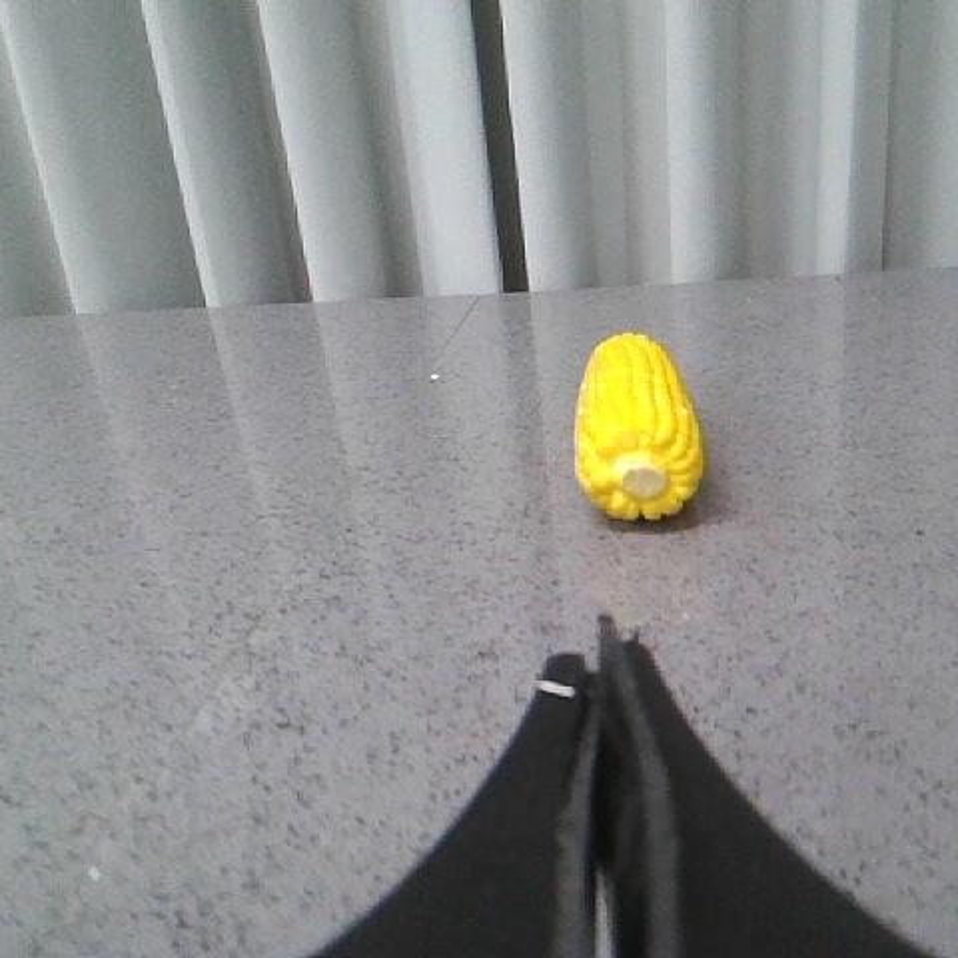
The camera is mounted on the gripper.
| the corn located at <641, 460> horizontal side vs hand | right |
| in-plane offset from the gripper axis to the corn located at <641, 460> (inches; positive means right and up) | 0.7, -2.3 |
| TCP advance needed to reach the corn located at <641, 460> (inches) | 9.7 |
